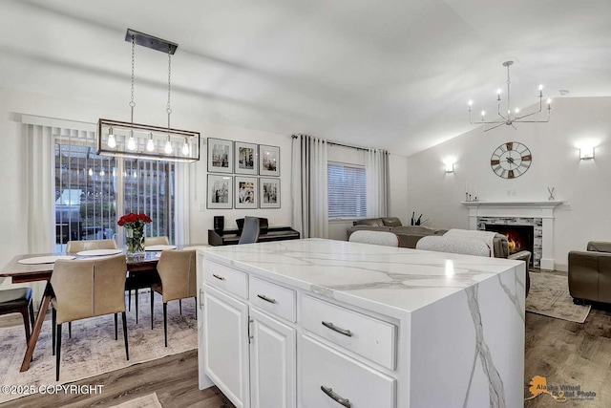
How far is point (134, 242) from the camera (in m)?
3.066
